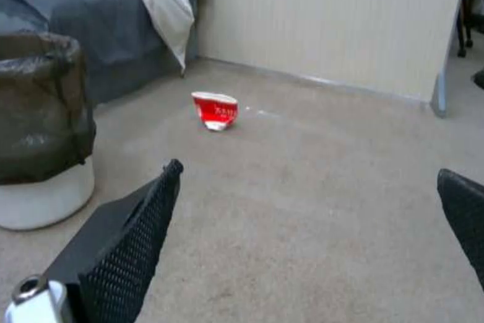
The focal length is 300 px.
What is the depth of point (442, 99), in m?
1.276
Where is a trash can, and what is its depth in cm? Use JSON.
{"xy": [36, 128], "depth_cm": 54.8}
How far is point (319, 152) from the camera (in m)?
0.945
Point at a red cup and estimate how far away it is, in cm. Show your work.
Position in the image: (215, 109)
Opposite edges: (197, 110), (238, 113)
Size in the image = √((238 − 197)² + (113 − 110)²) = 41 px
Real size ≈ 14.4 cm
Depth = focal length × real size / size in the image = 300 × 14.4 / 41 = 105.4 cm
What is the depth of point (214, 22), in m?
1.534
